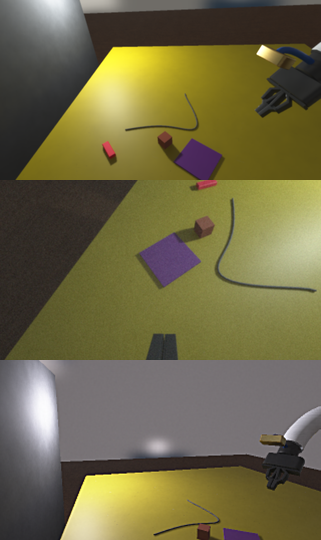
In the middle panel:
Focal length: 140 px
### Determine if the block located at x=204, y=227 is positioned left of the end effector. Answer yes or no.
no

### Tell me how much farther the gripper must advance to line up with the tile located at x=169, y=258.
about 19.3 centimetres

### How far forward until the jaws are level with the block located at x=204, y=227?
about 22.2 centimetres

